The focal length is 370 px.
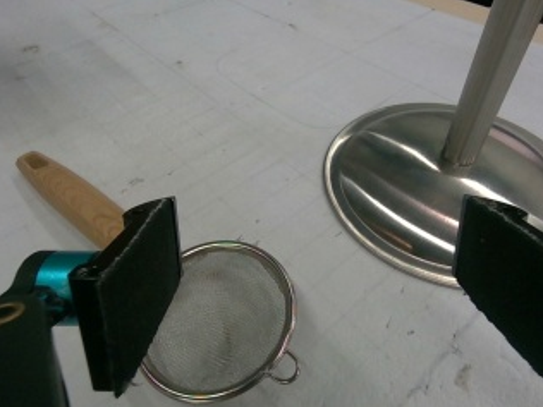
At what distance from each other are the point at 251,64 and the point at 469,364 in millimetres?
270

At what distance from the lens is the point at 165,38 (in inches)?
14.34

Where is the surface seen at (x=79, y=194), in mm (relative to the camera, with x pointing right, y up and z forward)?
(-103, 5, 202)

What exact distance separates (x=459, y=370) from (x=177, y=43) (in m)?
0.34

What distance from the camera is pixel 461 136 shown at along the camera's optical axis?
0.632ft

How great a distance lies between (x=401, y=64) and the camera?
30.9 centimetres

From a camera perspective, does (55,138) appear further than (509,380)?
Yes

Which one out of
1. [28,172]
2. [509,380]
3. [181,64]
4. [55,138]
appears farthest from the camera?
[181,64]

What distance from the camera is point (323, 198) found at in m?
0.22

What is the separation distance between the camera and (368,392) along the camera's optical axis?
0.15 meters

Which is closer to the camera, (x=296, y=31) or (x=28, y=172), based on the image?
(x=28, y=172)

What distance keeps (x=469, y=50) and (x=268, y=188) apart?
23.2 cm

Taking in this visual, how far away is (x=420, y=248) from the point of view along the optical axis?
18.3 cm

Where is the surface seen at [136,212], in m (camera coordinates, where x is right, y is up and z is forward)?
(-0.033, -0.002, 0.091)

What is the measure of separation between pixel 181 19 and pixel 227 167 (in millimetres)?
237

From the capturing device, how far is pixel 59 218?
0.713ft

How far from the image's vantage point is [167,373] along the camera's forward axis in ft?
0.52

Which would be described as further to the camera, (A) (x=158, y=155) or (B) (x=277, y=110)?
(B) (x=277, y=110)

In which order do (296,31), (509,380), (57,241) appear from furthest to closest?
(296,31) → (57,241) → (509,380)

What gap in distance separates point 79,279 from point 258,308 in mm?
119

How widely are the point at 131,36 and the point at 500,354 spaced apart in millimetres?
392

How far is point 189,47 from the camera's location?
13.74 inches

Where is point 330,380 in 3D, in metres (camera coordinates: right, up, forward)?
(0.024, -0.072, 0.151)
